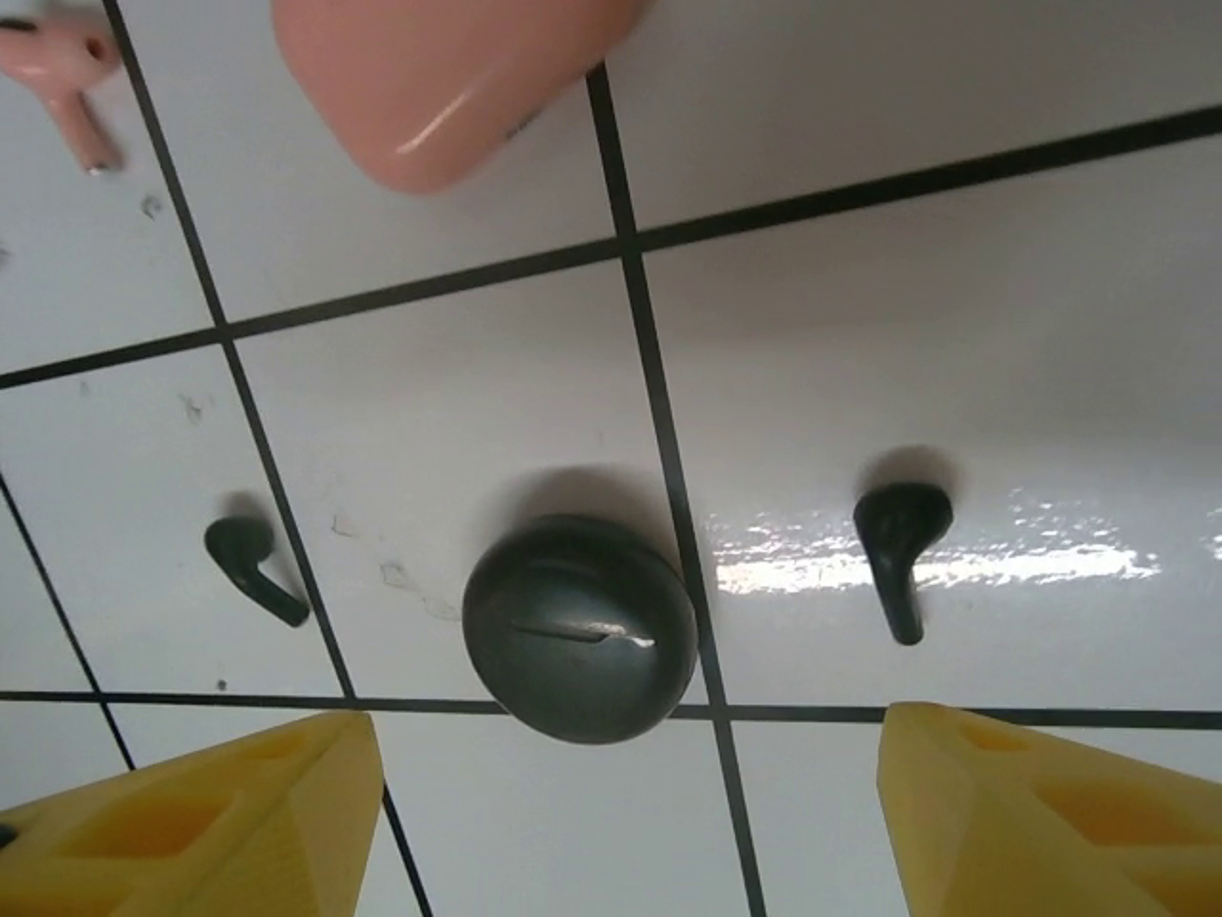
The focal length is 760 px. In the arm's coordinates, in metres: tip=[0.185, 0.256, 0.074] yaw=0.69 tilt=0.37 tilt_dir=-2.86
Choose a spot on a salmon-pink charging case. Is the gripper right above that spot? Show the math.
Salmon-pink charging case: pixel (422, 85)
Where the gripper would land: (730, 542)
Gap right in the image ~ -0.048 m
Gap up in the image ~ 0.082 m
Image right, in the arm's axes = (cos(yaw), sin(yaw)) = (cos(0.69), sin(0.69)) = (0.771, 0.637)
Image up, in the arm's axes = (-sin(yaw), cos(yaw)) = (-0.637, 0.771)
Move = gap right * image right + gap up * image up = -0.048 * (0.771, 0.637) + 0.082 * (-0.637, 0.771) = (-0.089, 0.033) m
Goal = tip + move = (0.185, 0.256) + (-0.089, 0.033) = (0.096, 0.289) m
Distance to move = sqrt((-0.089)**2 + 0.033**2) = 0.095 m
Lined up (within 0.02 m)? 0.095 >= 0.02, so no
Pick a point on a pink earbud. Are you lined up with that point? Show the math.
Pink earbud: pixel (52, 56)
Where the gripper would land: (730, 542)
Gap right in the image ~ -0.137 m
Gap up in the image ~ 0.095 m
Image right, in the arm's axes = (cos(yaw), sin(yaw)) = (cos(0.69), sin(0.69)) = (0.771, 0.637)
Image up, in the arm's axes = (-sin(yaw), cos(yaw)) = (-0.637, 0.771)
Move = gap right * image right + gap up * image up = -0.137 * (0.771, 0.637) + 0.095 * (-0.637, 0.771) = (-0.166, -0.014) m
Goal = tip + move = (0.185, 0.256) + (-0.166, -0.014) = (0.019, 0.242) m
Distance to move = sqrt((-0.166)**2 + (-0.014)**2) = 0.167 m
Lined up (within 0.02 m)? 0.167 >= 0.02, so no
